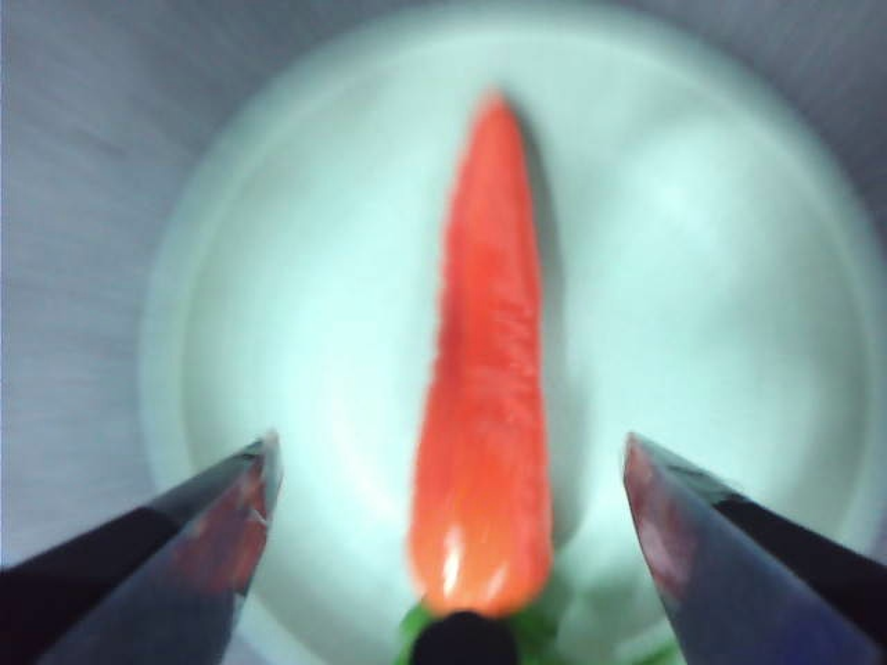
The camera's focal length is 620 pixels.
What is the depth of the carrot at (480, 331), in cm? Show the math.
Actual size ≈ 13.4 cm
Edges: (480, 110), (480, 613)
Apparent size = 613 − 110 = 503 px
Depth = focal length × actual size ÷ apparent size = 620 × 13.4 ÷ 503 = 16.5 cm
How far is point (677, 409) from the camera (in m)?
0.183
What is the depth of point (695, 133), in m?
0.168
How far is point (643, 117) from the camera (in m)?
0.171
